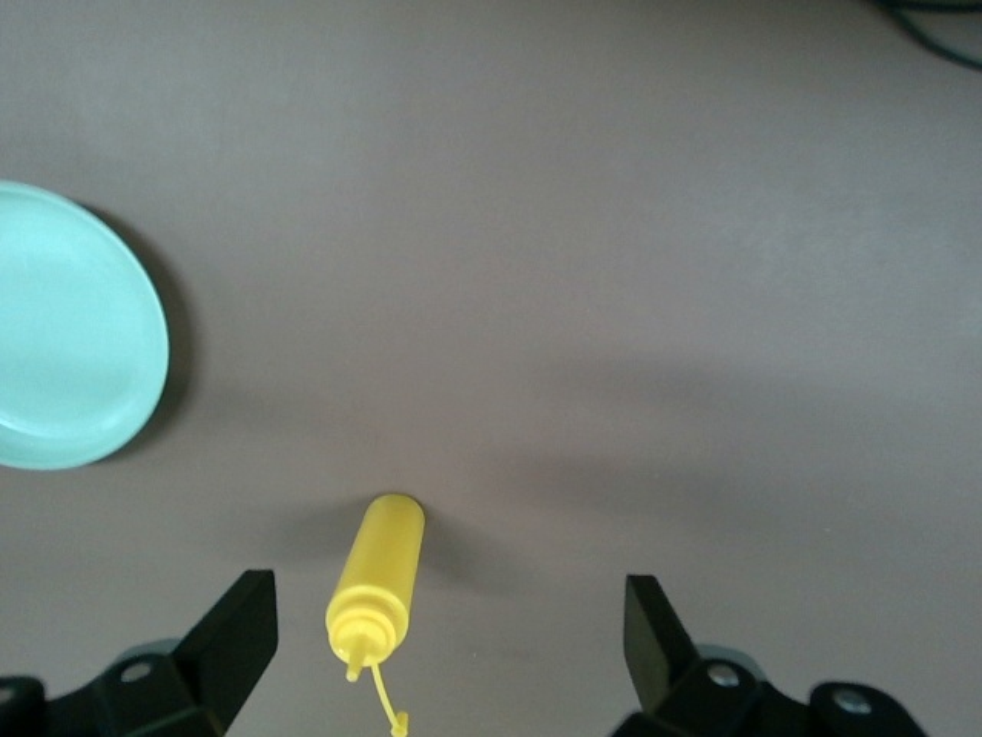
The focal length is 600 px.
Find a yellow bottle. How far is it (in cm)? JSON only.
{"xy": [385, 571], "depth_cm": 36.1}
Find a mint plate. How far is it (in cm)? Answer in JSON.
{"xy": [69, 346], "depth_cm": 43.2}
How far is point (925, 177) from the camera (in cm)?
43.0
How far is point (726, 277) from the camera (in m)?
0.442
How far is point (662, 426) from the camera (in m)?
0.466
